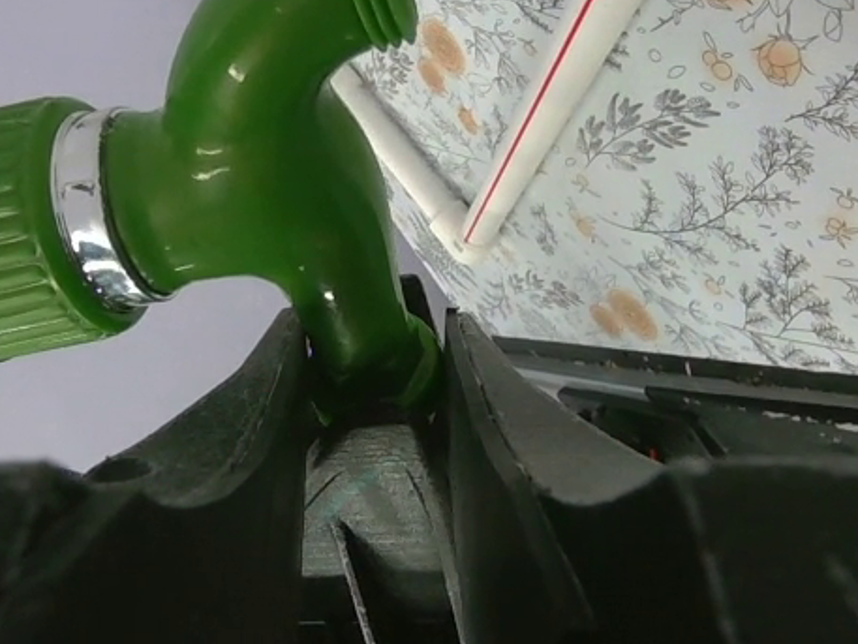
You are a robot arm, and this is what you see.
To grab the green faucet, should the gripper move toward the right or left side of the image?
left
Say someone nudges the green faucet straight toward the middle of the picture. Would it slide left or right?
right
